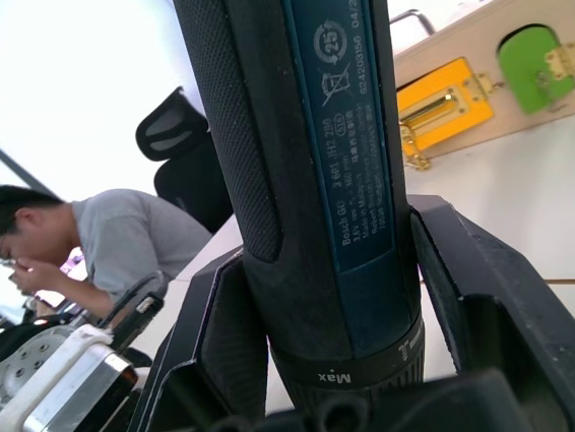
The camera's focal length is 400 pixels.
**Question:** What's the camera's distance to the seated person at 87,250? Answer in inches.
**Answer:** ~37.3 inches

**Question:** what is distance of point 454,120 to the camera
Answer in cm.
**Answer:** ~37.4 centimetres

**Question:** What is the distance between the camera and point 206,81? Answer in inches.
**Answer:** ~2.5 inches

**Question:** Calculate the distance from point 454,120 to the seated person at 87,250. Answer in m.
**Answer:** ~0.870 metres

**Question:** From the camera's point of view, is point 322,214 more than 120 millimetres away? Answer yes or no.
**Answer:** no

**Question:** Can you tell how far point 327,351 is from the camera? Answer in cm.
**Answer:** ~7.7 centimetres

